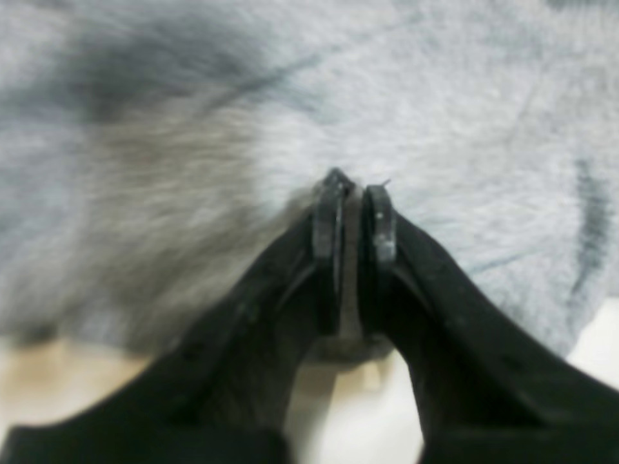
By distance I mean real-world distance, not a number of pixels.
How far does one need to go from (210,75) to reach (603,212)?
0.149 m

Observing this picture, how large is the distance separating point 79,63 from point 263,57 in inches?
2.01

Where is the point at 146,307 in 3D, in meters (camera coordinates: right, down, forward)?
(-0.048, 0.023, 0.112)

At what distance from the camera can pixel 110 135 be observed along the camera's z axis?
11.4 centimetres

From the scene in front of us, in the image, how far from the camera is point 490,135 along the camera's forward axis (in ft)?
0.395

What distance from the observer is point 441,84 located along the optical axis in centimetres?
11.8

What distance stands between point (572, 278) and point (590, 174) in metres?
0.041

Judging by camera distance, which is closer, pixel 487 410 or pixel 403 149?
pixel 487 410

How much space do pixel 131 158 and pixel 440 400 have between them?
0.108 metres

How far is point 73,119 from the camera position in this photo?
0.371 ft

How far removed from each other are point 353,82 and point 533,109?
70mm

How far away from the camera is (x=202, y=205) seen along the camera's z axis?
0.113 metres

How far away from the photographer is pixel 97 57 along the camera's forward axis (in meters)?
0.109

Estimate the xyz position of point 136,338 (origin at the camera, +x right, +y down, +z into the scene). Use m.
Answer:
(-0.050, 0.032, 0.111)

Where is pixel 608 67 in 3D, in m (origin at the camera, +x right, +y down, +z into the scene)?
(0.118, -0.065, 0.123)

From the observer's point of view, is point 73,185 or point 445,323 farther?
point 73,185

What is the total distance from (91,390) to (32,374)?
0.017 m

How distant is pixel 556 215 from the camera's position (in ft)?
0.398

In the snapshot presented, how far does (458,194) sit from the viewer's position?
0.119 m

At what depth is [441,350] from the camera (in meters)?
0.062
